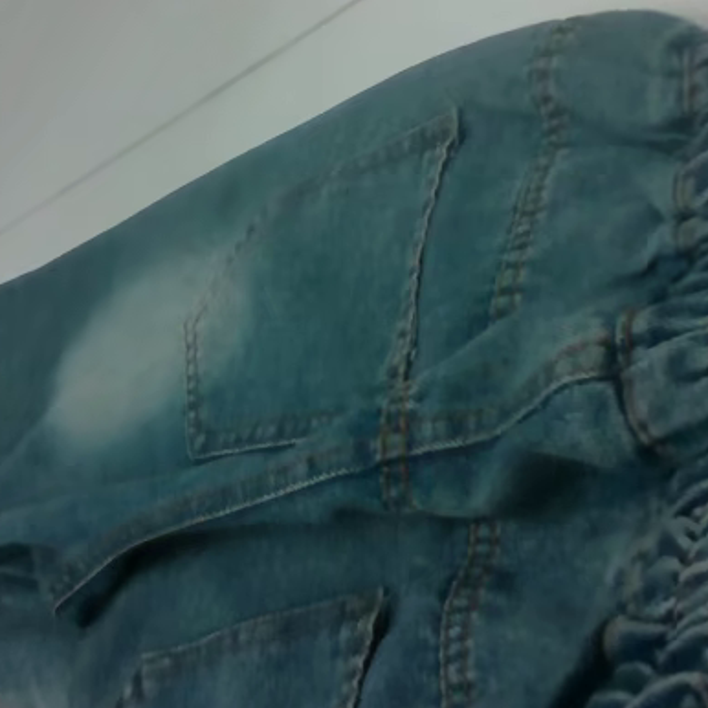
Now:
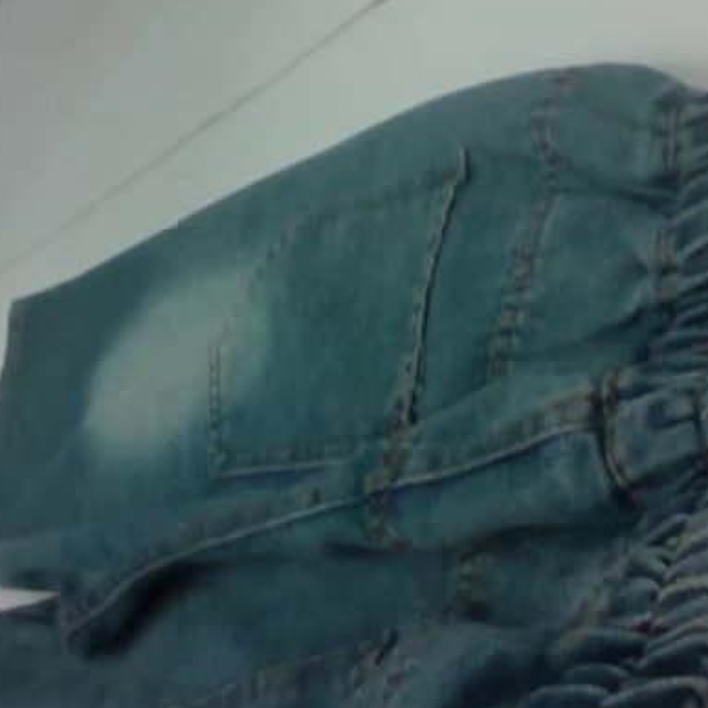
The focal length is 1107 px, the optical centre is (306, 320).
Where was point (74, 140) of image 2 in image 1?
[70, 106]
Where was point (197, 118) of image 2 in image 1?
[204, 91]
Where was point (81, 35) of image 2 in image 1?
out of view
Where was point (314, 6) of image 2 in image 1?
out of view
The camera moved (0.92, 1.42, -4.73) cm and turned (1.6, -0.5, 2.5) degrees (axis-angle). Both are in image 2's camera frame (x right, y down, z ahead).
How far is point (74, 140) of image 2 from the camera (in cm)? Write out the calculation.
Match in image 1: (70, 106)
Lens distortion: small
Without the rotation = (70, 106) rotated by (-1.6, 0.5, -2.5) degrees = (73, 148)
Parallax in y = 148 − 140 = 8 px, too small to triangulate
Depth ≈ 80.0 cm
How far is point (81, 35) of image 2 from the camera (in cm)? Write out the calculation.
Match in image 1: out of view, so can't triangulate
Depth ≈ 92.2 cm
